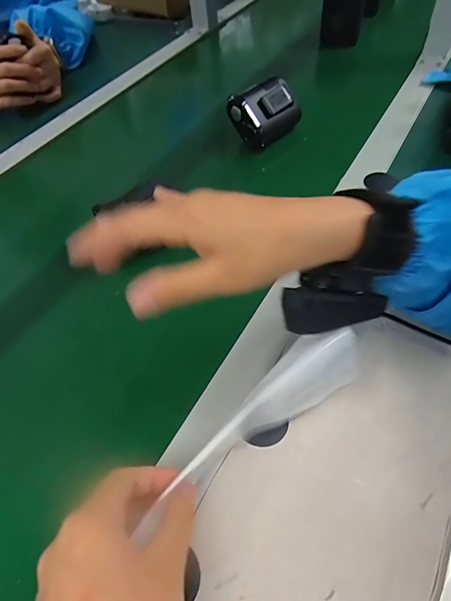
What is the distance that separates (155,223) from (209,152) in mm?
899

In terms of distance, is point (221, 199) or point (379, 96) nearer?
point (221, 199)

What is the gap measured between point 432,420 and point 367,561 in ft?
0.34

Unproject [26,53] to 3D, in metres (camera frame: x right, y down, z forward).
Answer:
(-0.307, -0.382, 0.587)

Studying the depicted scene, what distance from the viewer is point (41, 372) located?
1.820ft

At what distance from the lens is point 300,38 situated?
0.79 metres

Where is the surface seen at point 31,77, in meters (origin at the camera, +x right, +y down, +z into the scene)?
(-0.305, -0.350, 0.594)

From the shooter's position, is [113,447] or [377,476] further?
[113,447]

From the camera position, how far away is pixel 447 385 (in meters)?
0.29

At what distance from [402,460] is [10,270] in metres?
0.59

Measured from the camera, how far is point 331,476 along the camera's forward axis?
25.0 centimetres

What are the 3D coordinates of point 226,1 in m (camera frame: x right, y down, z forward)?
(0.002, -0.724, 0.918)

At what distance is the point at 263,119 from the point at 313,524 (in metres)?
0.43

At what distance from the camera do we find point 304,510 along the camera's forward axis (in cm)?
24.1

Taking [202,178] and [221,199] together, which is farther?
[202,178]

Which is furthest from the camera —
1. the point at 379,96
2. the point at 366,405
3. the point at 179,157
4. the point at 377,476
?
the point at 179,157

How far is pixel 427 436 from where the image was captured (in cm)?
26.3

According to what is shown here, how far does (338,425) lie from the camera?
264 millimetres

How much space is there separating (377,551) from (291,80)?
931 mm

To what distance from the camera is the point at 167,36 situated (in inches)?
32.05

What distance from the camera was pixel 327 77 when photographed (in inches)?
30.65

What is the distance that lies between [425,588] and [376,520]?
0.04 m

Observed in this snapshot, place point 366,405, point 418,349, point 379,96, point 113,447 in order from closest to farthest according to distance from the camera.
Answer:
point 366,405 → point 418,349 → point 113,447 → point 379,96
